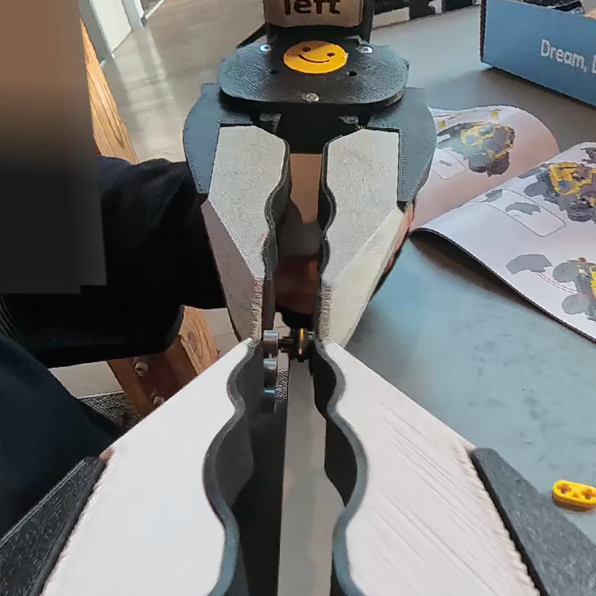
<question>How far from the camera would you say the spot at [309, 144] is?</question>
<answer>approx. 23.2 centimetres</answer>
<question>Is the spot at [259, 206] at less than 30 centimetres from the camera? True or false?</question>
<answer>true</answer>
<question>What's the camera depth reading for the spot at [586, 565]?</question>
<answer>approx. 7.0 centimetres</answer>
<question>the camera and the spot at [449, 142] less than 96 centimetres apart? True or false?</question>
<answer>true</answer>
